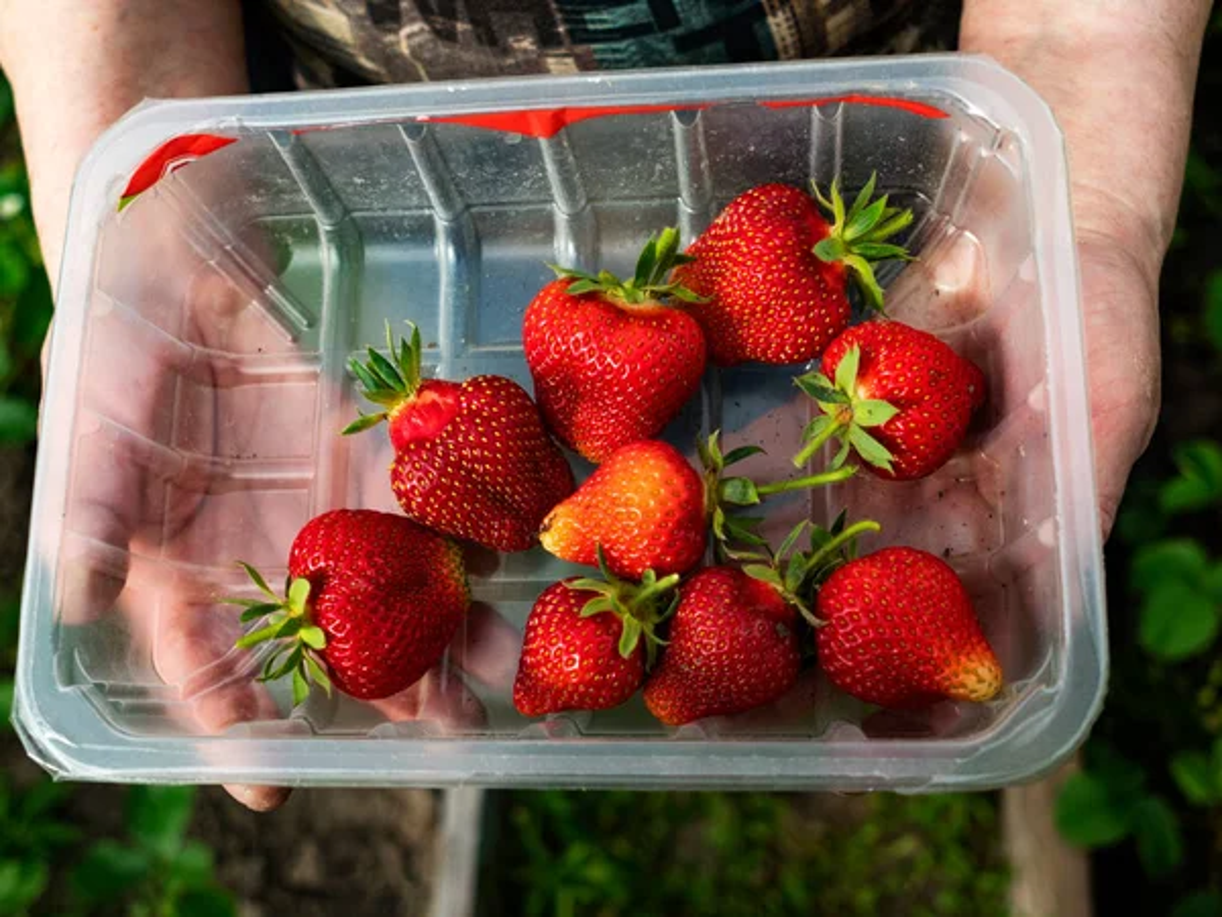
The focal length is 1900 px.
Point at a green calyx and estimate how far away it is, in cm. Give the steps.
Pixel: (744, 496)
Opposite edges: (705, 506), (856, 469)
Span in the image = √((856 - 705)² + (506 - 469)²) = 155 px
Actual span ≈ 3.3 cm
Depth = focal length × actual span / span in the image = 1900 × 3.3 / 155 = 40.5 cm
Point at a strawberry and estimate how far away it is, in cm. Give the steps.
Pixel: (658, 508)
Opposite edges: (540, 536), (850, 467)
Span in the image = √((850 - 540)² + (536 - 467)²) = 318 px
Actual span ≈ 6.7 cm
Depth = focal length × actual span / span in the image = 1900 × 6.7 / 318 = 40.0 cm
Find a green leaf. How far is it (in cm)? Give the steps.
Pixel: (1178, 622)
Opposite edges: (1139, 628), (1216, 614)
Span in the image = √((1216 - 1139)² + (628 - 614)²) = 78 px
Actual span ≈ 2.2 cm
Depth = focal length × actual span / span in the image = 1900 × 2.2 / 78 = 53.6 cm
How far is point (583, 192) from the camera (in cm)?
46.0
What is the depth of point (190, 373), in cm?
46.0
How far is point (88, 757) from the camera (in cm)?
39.3
